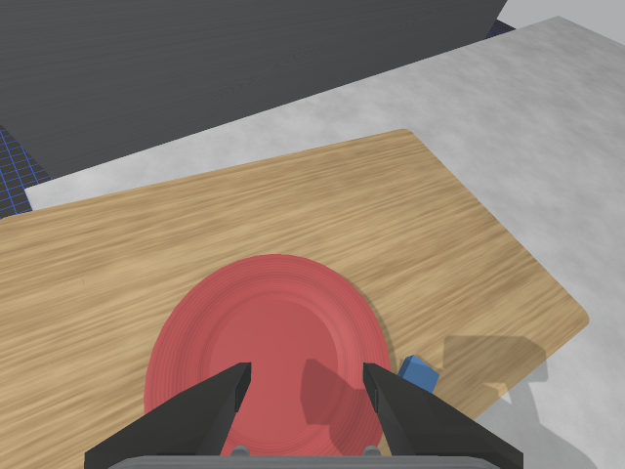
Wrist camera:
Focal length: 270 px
Verify: the surface at x=45, y=202 has smaller depth from the camera than the plate @ x=287, y=352. Return JSON.
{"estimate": false}

Verify: the surface at x=180, y=108 has smaller depth from the camera than the surface at x=582, y=250. Return JSON.
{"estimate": false}

Verify: the surface at x=536, y=305 has smaller depth from the camera than the surface at x=78, y=309. Return JSON.
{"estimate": false}

Verify: the surface at x=91, y=264 has smaller depth from the camera than the surface at x=278, y=5. Return JSON.
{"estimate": true}

How distant is the surface at x=582, y=250 from the plate @ x=287, y=352, in cm? Return JSON.
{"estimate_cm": 35.2}

